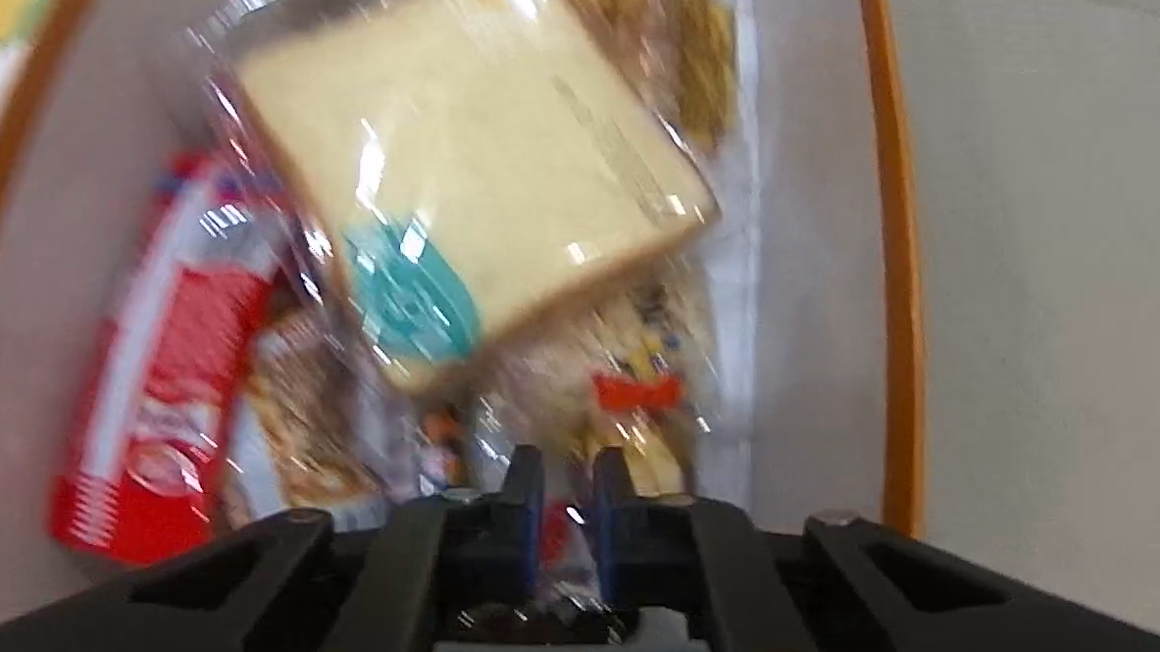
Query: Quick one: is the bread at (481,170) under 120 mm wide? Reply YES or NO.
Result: YES
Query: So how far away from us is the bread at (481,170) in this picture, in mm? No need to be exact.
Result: Along the camera's viewing axis, the bread at (481,170) is 196 mm out.
